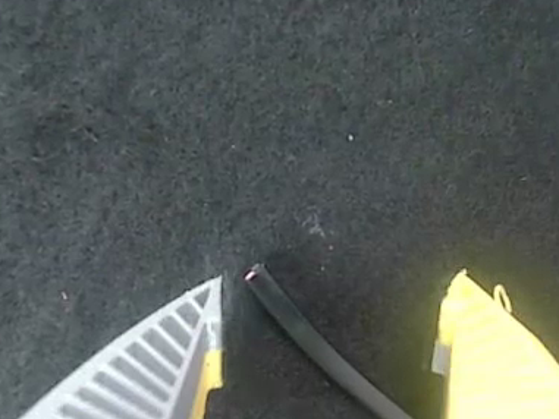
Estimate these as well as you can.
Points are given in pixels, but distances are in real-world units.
how far between pixel (256, 372) and pixel (210, 364)
About 2.9 cm, straight-line.

how far between pixel (433, 109) and pixel (172, 62)
About 5.3 cm, straight-line.

how far between pixel (439, 180) and pixel (361, 113)
About 2.2 cm, straight-line.

